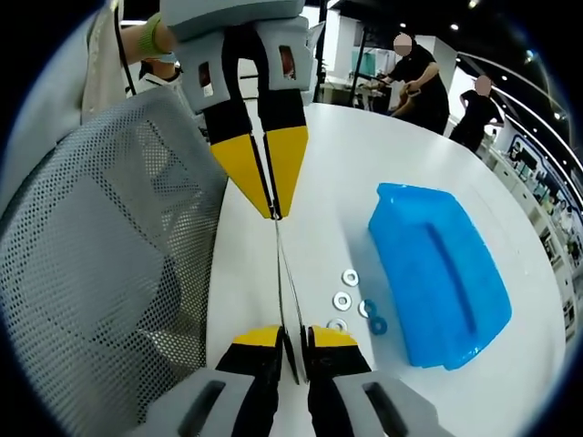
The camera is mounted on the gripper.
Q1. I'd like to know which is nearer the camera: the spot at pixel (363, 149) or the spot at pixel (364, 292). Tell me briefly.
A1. Looks like the spot at pixel (364, 292).

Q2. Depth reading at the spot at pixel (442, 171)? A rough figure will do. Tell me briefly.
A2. 13 inches.

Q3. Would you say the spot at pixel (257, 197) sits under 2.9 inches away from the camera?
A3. No.

